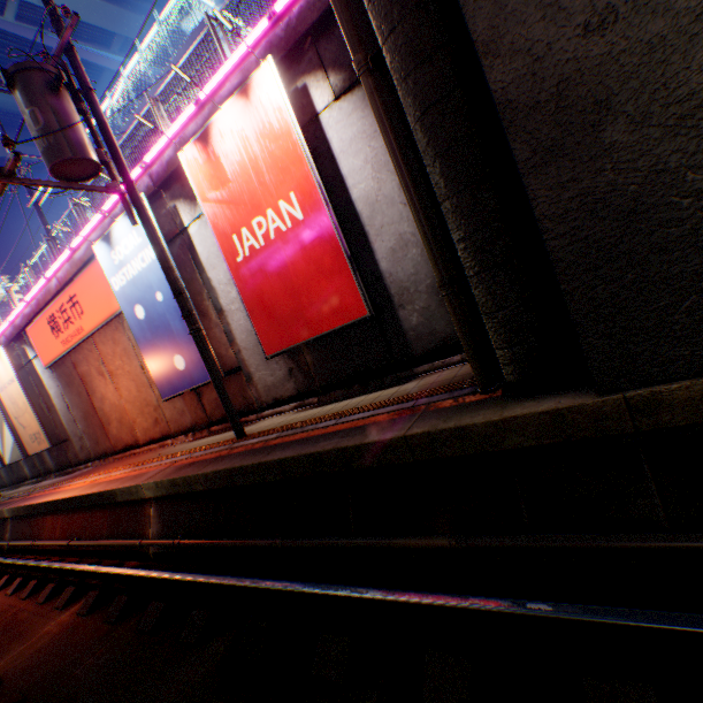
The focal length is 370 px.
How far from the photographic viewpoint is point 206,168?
23.2 ft

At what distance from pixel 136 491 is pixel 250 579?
187 inches

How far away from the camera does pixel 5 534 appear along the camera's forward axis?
12.8 metres

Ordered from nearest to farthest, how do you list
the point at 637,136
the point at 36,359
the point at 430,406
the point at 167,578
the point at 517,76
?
the point at 637,136
the point at 517,76
the point at 430,406
the point at 167,578
the point at 36,359

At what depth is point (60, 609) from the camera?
609 cm

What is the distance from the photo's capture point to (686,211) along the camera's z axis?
2.52 m

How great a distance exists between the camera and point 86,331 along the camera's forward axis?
11916mm

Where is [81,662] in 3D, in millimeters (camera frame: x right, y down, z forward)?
(-3300, 3790, 4433)

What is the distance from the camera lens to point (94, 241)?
10.3 metres

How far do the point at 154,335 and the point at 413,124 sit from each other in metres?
8.14

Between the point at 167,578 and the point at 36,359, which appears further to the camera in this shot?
the point at 36,359

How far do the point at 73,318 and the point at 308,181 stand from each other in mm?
10514

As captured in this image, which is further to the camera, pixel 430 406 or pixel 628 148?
pixel 430 406

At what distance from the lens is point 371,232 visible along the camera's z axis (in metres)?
6.55

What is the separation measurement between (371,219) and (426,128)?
2.95m

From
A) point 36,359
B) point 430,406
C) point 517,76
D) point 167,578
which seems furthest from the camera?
point 36,359

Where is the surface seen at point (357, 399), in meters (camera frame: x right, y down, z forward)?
(0.10, 0.88, 6.71)

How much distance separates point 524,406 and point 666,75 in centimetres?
256

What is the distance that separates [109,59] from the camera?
3507 centimetres

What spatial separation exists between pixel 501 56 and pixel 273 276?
4.99 m

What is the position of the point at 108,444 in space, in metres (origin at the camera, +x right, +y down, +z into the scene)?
(-9.04, 3.47, 13.65)

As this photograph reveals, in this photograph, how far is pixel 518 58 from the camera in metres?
2.75

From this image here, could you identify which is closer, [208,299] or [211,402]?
[208,299]
